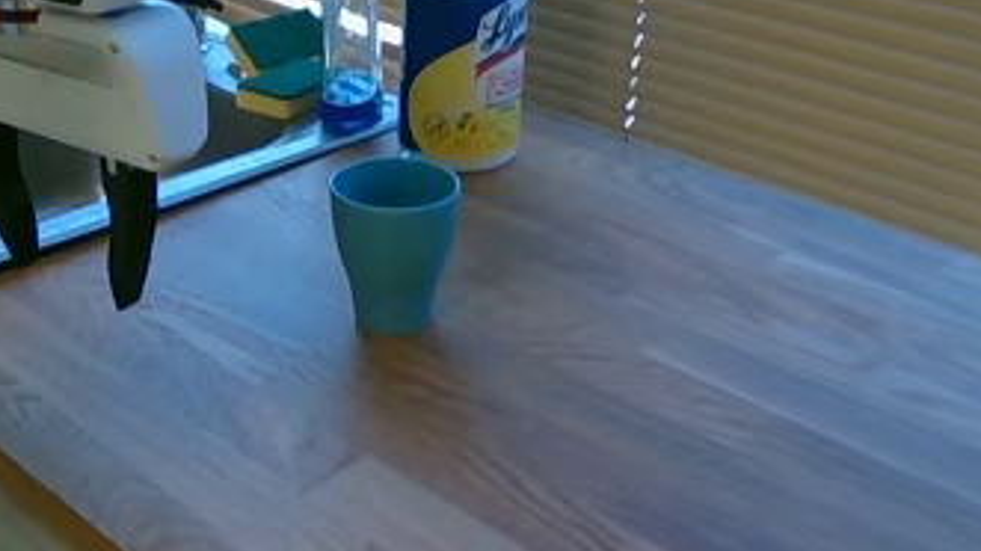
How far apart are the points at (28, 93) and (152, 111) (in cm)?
9.3
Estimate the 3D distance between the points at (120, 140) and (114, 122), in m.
0.009
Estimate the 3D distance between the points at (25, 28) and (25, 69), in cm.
2.3
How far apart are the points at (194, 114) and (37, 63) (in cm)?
8.9
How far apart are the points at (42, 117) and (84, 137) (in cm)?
3.0
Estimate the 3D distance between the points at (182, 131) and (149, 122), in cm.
1.8
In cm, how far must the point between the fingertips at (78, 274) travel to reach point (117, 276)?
5.1
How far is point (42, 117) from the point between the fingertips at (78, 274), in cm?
10.7
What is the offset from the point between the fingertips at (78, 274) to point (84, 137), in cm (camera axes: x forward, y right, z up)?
-8.6, 2.5, 6.4
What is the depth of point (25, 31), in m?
0.589
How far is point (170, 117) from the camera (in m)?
0.561
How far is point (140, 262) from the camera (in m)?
0.646
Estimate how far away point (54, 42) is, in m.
0.580
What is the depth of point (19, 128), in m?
0.664
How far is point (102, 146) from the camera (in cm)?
59.0
